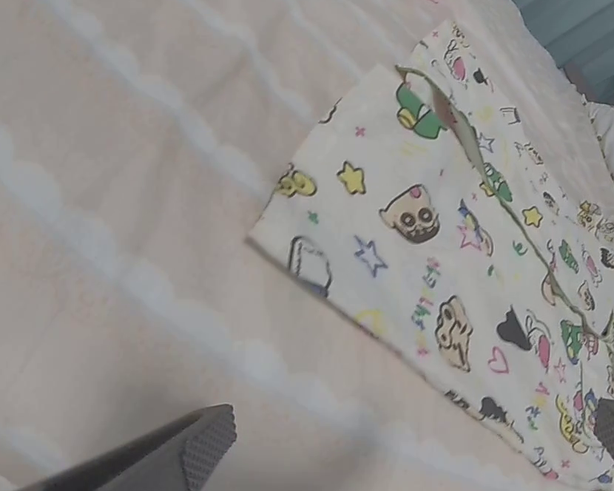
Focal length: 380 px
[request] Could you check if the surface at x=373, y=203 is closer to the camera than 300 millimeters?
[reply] Yes.
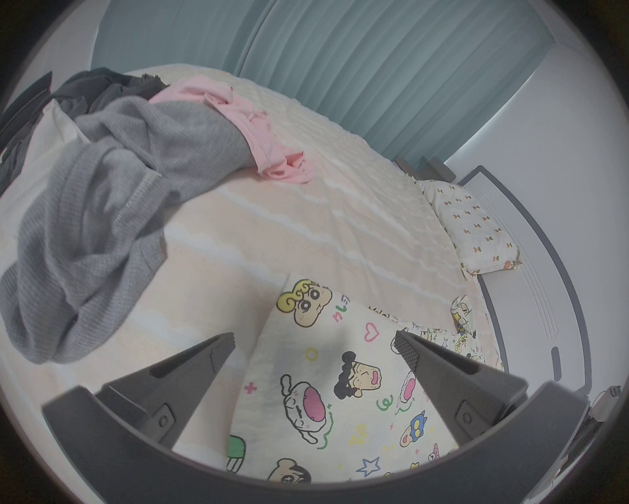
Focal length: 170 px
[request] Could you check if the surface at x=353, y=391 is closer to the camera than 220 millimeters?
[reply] Yes.
